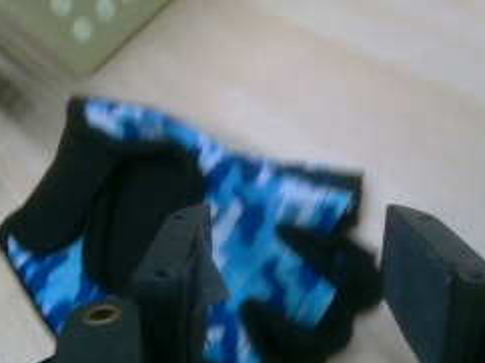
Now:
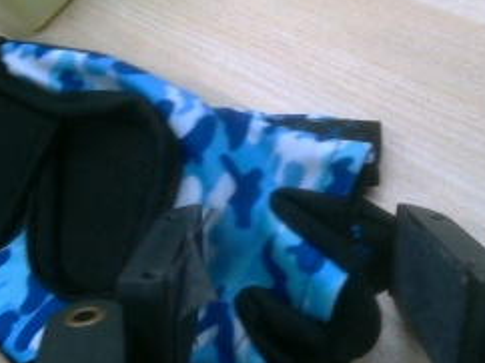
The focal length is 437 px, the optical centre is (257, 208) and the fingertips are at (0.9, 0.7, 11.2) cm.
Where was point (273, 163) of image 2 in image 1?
[277, 200]
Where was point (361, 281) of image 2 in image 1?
[343, 298]
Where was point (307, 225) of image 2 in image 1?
[306, 248]
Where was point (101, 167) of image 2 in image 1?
[144, 196]
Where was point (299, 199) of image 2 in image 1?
[295, 231]
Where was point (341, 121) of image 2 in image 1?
[331, 172]
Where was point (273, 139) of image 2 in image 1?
[278, 180]
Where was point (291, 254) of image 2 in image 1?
[293, 271]
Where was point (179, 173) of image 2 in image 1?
[201, 201]
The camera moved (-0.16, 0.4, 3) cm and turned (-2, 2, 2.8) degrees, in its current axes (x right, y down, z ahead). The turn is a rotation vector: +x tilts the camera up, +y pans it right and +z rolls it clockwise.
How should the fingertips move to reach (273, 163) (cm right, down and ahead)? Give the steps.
In image 1: (277, 200)
Lens distortion: small
With the camera's turn undone = (277, 200) rotated by (2, -2, -2.8) degrees = (261, 184)
Parallax in y = 184 − 163 = 21 px
Pixels from centre = 184 − 208 = -24 px
Depth = (focal length × move down − pixels from centre × move ahead) ÷ parallax = (437 × 0.4 − (-24) × 3) ÷ 21 = (174.8 − (-72)) ÷ 21 = 246.8 ÷ 21 = 11.8 cm
Right of the camera = (x − centre x) × depth ÷ focal length = (273 − 257) × 11.8 ÷ 437 = 0.4 cm
Down from the camera = (y − centre y) × depth ÷ focal length = (163 − 208) × 11.8 ÷ 437 = -1.2 cm
Offset = (right, down, depth) − fingertips = (0.4, -1.2, 11.8) − (0.9, 0.7, 11.2) = (-0.5, -1.9, 0.6) cm
Between the fingers? maybe
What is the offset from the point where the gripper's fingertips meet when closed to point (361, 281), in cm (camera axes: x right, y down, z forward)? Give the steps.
In image 1: (343, 298)
Lens distortion: small
With the camera's turn undone = (343, 298) rotated by (2, -2, -2.8) degrees = (331, 278)
Parallax in x = 331 − 361 = -30 px
Pixels from centre = 331 − 257 = 74 px
Depth = (focal length × move right − pixels from centre × move ahead) ÷ parallax = (437 × (-0.16) − 74 × 3) ÷ (-30) = (-69.92 − 222) ÷ (-30) = -291.92 ÷ (-30) = 9.7 cm
Right of the camera = (x − centre x) × depth ÷ focal length = (361 − 257) × 9.7 ÷ 437 = 2.3 cm
Down from the camera = (y − centre y) × depth ÷ focal length = (281 − 208) × 9.7 ÷ 437 = 1.6 cm
Offset = (right, down, depth) − fingertips = (2.3, 1.6, 9.7) − (0.9, 0.7, 11.2) = (1.4, 0.9, -1.5) cm
Between the fingers? yes
